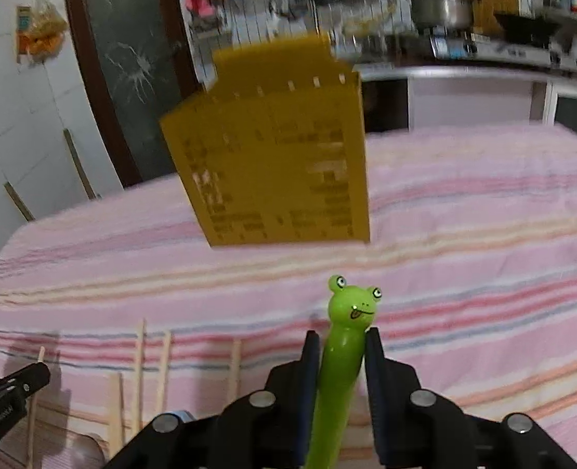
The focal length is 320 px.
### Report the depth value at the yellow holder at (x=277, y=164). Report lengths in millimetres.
The yellow holder at (x=277, y=164) sits about 236 mm away.

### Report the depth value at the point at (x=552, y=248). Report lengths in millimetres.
The point at (x=552, y=248) sits about 200 mm away.

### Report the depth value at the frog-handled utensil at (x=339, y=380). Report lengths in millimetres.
The frog-handled utensil at (x=339, y=380) sits about 104 mm away.

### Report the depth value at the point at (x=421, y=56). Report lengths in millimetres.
The point at (x=421, y=56) sits about 979 mm away.

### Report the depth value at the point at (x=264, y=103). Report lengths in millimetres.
The point at (x=264, y=103) sits about 206 mm away.

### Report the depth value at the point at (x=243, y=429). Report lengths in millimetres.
The point at (x=243, y=429) sits about 63 mm away.

